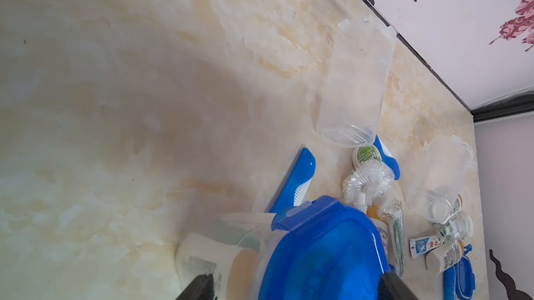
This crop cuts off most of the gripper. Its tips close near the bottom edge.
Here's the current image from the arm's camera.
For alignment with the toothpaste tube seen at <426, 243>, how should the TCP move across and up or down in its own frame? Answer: right 23.0 centimeters and down 26.1 centimeters
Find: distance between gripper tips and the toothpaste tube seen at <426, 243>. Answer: 43.7 centimeters
